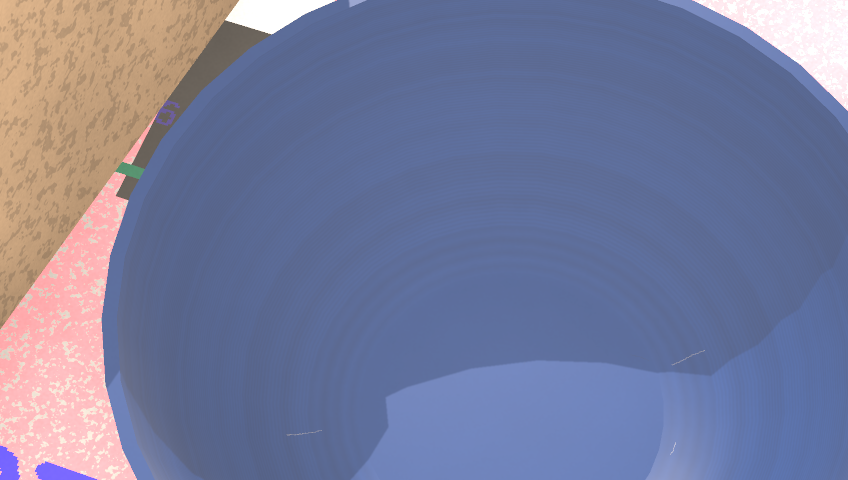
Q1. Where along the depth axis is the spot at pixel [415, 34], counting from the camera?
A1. 452mm.

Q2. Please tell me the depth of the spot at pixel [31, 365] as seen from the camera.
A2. 462mm.

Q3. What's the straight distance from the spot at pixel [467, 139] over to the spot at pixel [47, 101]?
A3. 94mm.

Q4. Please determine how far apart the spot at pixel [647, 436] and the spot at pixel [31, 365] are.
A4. 138mm.

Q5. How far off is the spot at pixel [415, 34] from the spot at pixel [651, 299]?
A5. 79mm.

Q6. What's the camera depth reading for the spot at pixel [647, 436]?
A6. 447mm.

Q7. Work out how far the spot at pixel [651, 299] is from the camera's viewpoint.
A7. 462mm.

